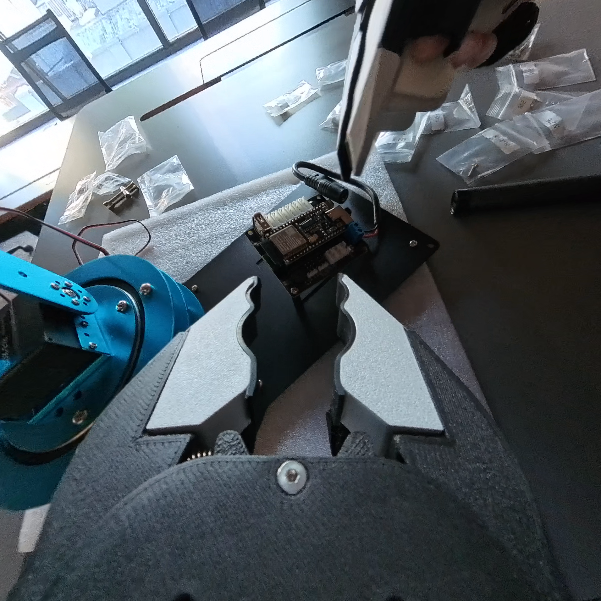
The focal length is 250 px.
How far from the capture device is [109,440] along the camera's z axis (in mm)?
60

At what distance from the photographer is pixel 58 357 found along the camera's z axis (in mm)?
102

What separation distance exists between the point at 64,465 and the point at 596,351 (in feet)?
0.842

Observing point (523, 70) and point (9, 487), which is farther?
point (523, 70)

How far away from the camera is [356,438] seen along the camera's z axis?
2.37 inches

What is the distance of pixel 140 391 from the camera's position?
0.072 metres

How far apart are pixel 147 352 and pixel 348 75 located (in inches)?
9.46

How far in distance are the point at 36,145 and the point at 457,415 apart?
8.099 feet

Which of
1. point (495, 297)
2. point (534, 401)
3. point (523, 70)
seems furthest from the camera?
point (523, 70)

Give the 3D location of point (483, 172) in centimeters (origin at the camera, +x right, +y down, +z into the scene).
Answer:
(14.2, -9.9, 19.7)

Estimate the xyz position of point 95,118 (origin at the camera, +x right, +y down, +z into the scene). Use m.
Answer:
(-0.374, -0.332, 0.462)

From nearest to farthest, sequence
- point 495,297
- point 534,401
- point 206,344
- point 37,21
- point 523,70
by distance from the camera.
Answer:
point 206,344, point 534,401, point 495,297, point 523,70, point 37,21

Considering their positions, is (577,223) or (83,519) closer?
(83,519)

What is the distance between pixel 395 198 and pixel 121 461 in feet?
0.735

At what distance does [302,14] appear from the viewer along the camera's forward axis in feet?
1.319

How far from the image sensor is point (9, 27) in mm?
2187

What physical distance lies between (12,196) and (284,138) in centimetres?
187.9

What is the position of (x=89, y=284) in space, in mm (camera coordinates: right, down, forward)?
(-122, -9, 146)

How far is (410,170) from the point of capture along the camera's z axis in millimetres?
218

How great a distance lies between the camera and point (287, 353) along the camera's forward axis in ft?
0.558

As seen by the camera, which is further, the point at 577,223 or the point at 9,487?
the point at 577,223

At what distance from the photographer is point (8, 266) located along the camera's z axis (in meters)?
0.099

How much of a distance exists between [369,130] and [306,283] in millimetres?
107
